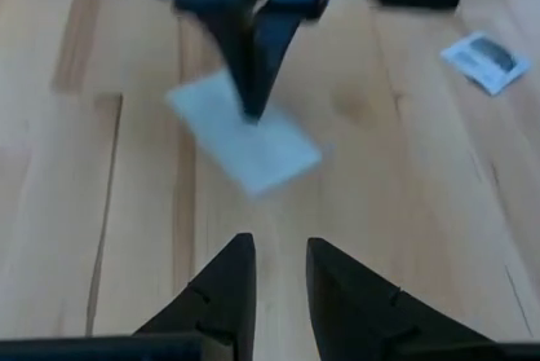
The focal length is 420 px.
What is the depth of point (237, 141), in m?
0.245
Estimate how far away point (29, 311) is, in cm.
18.0
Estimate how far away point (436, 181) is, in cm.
24.8
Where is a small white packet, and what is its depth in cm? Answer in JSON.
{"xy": [481, 58], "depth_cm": 31.4}
